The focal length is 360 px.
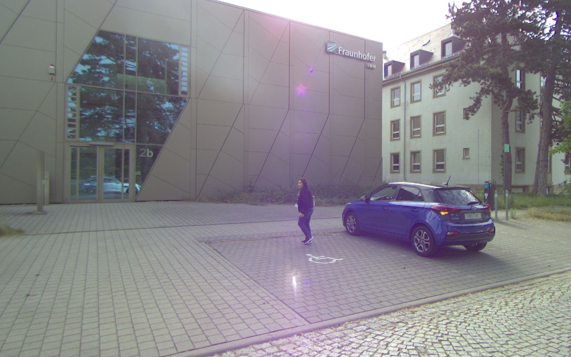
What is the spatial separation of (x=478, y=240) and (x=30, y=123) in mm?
16758

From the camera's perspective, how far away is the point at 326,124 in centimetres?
2180

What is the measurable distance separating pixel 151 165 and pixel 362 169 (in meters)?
12.7

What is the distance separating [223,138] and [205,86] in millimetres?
2623

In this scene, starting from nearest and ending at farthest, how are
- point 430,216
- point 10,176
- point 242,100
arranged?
point 430,216 → point 10,176 → point 242,100

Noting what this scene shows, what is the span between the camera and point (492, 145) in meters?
29.4

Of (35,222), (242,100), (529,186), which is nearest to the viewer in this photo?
(35,222)

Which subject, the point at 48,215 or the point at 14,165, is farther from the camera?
the point at 14,165

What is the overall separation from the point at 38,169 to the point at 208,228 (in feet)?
22.6

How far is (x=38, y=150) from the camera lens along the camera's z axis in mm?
12509

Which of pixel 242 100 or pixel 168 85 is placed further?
pixel 168 85

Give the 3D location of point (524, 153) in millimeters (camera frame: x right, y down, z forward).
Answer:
(21548, -2167, 31489)

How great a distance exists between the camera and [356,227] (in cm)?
958

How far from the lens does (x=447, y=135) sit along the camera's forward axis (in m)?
32.8

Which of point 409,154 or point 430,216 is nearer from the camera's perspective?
point 430,216

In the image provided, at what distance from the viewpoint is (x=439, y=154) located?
39.8 meters

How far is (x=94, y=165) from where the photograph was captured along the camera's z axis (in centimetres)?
1637

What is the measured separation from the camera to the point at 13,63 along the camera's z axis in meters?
15.0

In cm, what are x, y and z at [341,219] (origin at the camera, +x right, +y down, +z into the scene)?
(158, 108, 1004)

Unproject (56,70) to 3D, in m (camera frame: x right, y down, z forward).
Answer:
(-9.55, -4.32, 15.62)

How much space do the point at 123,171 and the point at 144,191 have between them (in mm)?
1243

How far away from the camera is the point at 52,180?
15669mm

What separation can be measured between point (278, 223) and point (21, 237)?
6.15 metres
